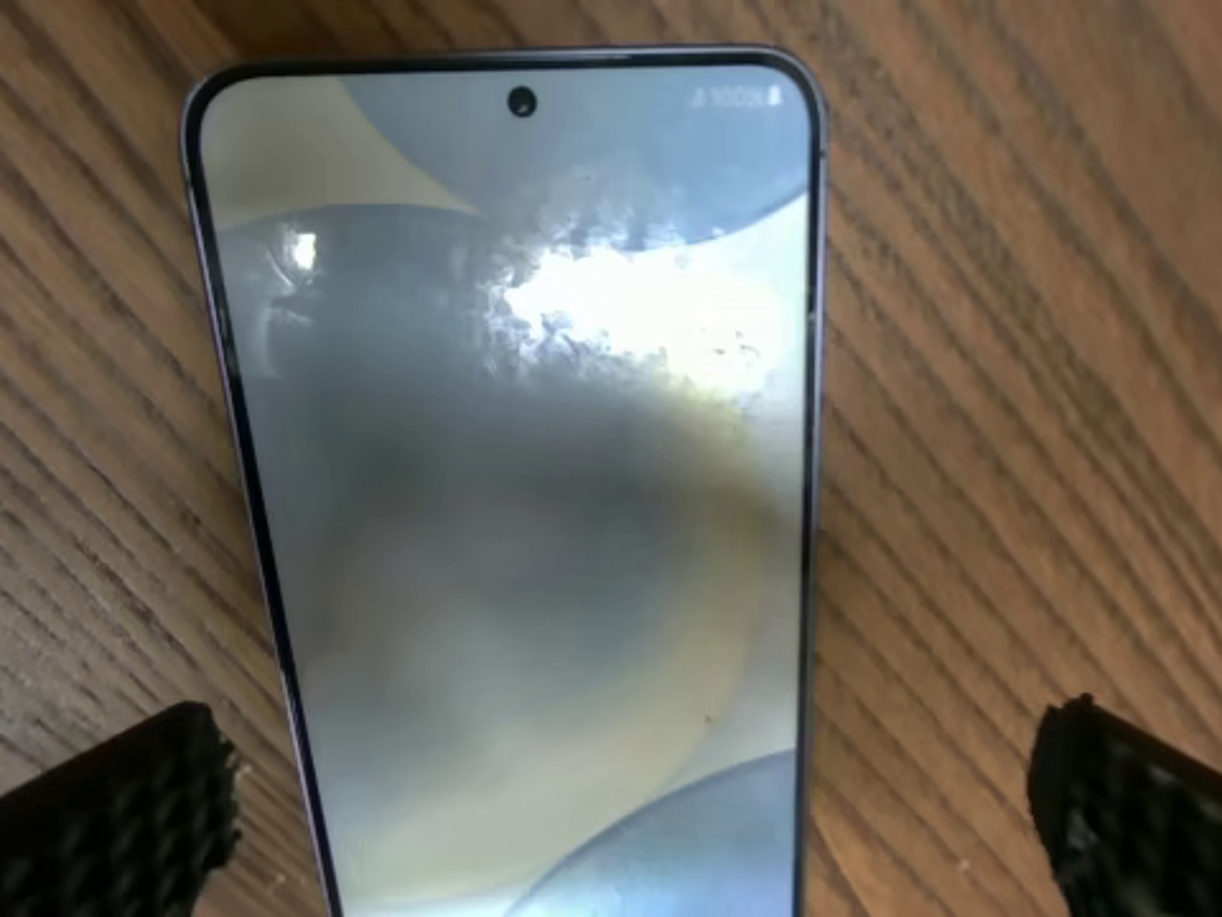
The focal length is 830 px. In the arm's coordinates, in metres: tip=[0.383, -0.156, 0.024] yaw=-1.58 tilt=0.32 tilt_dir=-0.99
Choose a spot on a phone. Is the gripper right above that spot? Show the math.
Phone: at (512, 240)
Spot straight below the gripper: (552, 629)
Error right in the picture ≈ -0.006 m
Error up in the picture ≈ 0.056 m
Picture right, in the arm's axes = (cos(yaw), sin(yaw)) = (cos(-1.58), sin(-1.58)) = (-0.009, -1.000)
Picture up, in the arm's axes = (-sin(yaw), cos(yaw)) = (1.000, -0.009)
Move = error right × picture right + error up × picture up = -0.006 × (-0.009, -1.000) + 0.056 × (1.000, -0.009) = (0.056, 0.005) m
New position = tip + move = (0.383, -0.156) + (0.056, 0.005) = (0.439, -0.151) m
Distance to move = √(0.056² + 0.005²) = 0.056 m
Lined up (within 0.02 m)? 0.056 ≥ 0.02, so no
